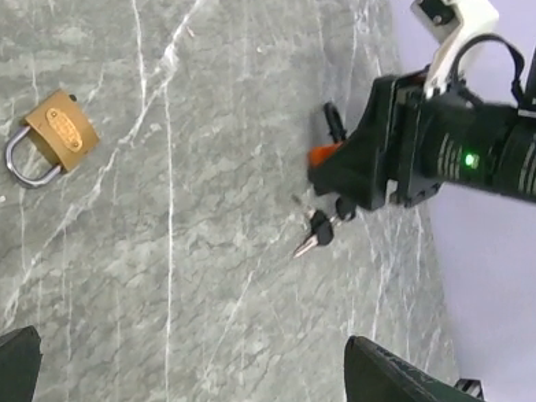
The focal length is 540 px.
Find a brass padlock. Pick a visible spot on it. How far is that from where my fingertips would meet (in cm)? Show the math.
Where the fingertips would meet: at (190, 346), depth ≈ 14.9 cm
Brass padlock: at (56, 126), depth ≈ 29.7 cm
Ahead = object depth − fingertip depth = 29.7 − 14.9 = 14.8 cm
Right of the fingertips ≈ -8.0 cm
Down from the fingertips ≈ -10.4 cm
Total distance = √(ahead² + right² + down²) = √(14.8² + (-8.0)² + (-10.4)²) = 19.8 cm
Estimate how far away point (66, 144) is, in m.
0.301
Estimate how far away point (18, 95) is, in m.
0.295
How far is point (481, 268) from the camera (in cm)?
68.8
